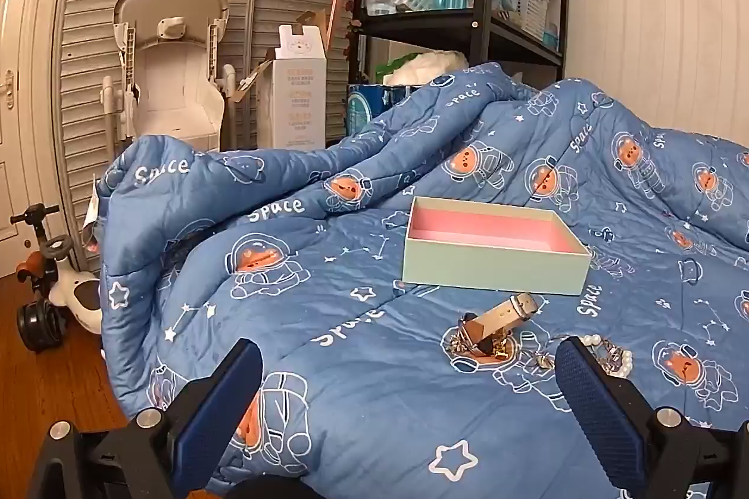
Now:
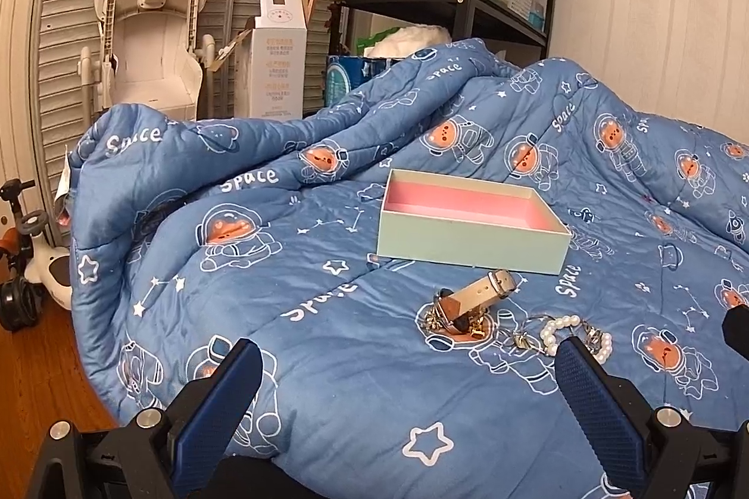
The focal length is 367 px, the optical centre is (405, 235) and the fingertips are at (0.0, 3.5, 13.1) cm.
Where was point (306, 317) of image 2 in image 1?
[336, 342]
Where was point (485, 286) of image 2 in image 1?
[507, 309]
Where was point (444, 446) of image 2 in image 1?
[469, 462]
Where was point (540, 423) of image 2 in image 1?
[561, 439]
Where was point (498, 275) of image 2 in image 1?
[520, 298]
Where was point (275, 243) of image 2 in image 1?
[304, 271]
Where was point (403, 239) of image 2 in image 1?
[428, 265]
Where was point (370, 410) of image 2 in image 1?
[398, 430]
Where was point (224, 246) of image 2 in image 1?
[254, 275]
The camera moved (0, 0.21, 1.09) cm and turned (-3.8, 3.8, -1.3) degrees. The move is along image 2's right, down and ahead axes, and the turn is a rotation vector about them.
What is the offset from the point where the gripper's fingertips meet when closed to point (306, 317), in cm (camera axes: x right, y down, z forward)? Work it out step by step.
Match in image 1: (336, 342)
Lens distortion: small
With the camera's turn undone = (336, 342) rotated by (3.8, -3.8, 1.3) degrees = (310, 316)
Parallax in x = 310 - 306 = 4 px, too small to triangulate
Depth by eye ≈ 25.3 cm
Right of the camera ≈ -7.1 cm
Down from the camera ≈ 5.9 cm
Offset = (right, down, depth) - fingertips = (-7.1, 5.9, 25.3) - (0.0, 3.5, 13.1) = (-7.1, 2.4, 12.2) cm
Between the fingers? no
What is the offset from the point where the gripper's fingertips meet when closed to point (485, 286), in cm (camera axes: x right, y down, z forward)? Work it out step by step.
Match in image 1: (507, 309)
Lens distortion: small
With the camera's turn undone = (507, 309) rotated by (3.8, -3.8, 1.3) degrees = (479, 285)
Parallax in x = 479 - 485 = -6 px, too small to triangulate
Depth by eye ≈ 25.7 cm
Right of the camera ≈ 5.7 cm
Down from the camera ≈ 3.7 cm
Offset = (right, down, depth) - fingertips = (5.7, 3.7, 25.7) - (0.0, 3.5, 13.1) = (5.7, 0.2, 12.6) cm
Between the fingers? no
